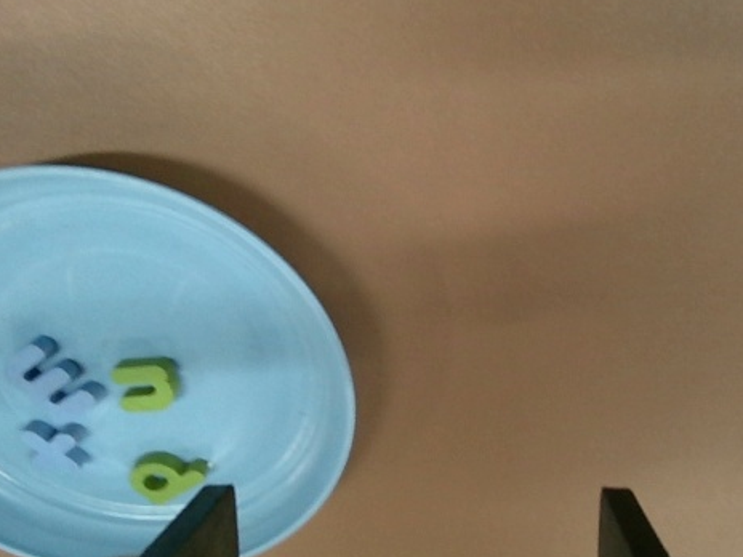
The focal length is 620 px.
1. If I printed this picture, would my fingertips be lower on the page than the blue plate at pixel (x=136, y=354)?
Yes
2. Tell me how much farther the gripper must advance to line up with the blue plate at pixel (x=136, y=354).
Around 10.7 cm
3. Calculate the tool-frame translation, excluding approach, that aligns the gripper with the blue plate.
Left: 12.9 cm; up: 2.4 cm
